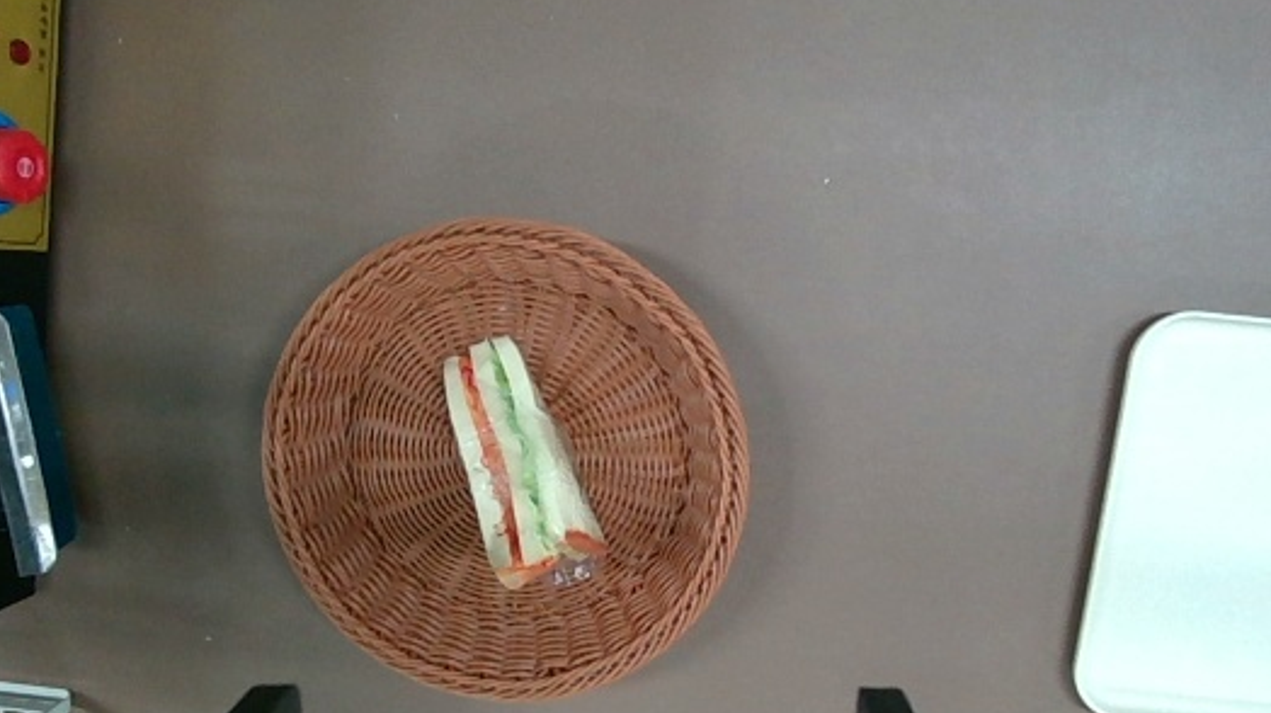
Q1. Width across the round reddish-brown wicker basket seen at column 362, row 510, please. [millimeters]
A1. That'd be about 291 millimeters.

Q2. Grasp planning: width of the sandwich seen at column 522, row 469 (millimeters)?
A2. 56 millimeters

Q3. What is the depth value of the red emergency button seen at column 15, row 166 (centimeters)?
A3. Roughly 53 centimeters.

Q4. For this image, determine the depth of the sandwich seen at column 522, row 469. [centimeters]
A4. Roughly 51 centimeters from the viewpoint.

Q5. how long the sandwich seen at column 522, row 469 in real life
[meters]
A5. It measures roughly 0.16 meters.

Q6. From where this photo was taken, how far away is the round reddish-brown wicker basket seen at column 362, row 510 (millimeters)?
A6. 609 millimeters from the camera.

